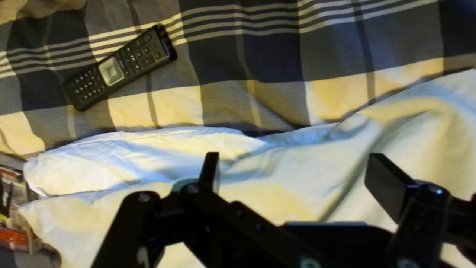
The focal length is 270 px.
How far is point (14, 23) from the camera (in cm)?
44.7
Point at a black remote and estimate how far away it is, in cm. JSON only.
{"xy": [121, 68], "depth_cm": 38.9}
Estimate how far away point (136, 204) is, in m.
0.104
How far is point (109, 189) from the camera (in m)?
0.385
